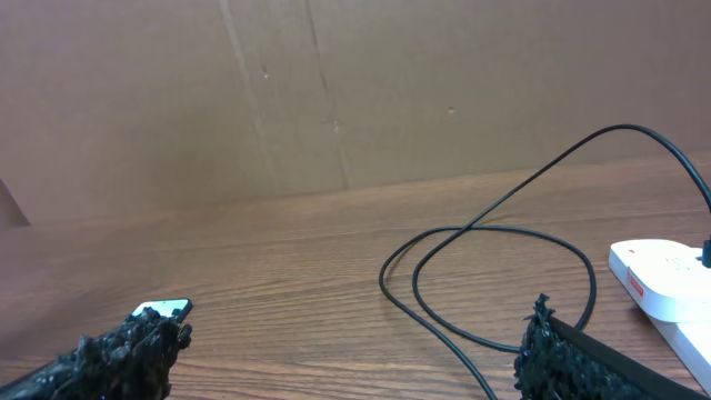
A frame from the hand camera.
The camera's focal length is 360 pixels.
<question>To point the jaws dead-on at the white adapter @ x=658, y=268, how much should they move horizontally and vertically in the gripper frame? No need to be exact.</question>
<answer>right 23cm, then down 9cm</answer>
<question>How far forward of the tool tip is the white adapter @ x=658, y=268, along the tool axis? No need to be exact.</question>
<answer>approximately 15cm</answer>
